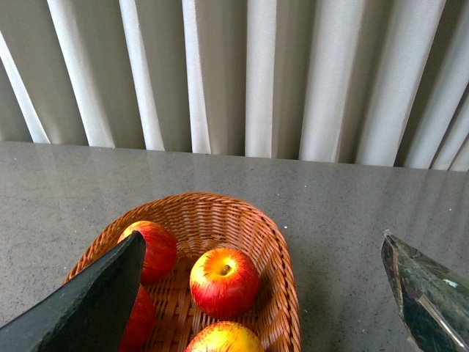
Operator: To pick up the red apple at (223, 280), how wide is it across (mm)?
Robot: 71 millimeters
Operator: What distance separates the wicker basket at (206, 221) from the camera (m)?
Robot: 0.436 meters
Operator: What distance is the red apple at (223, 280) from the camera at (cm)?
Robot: 28.8 centimeters
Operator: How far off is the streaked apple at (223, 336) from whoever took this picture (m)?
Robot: 0.230 meters
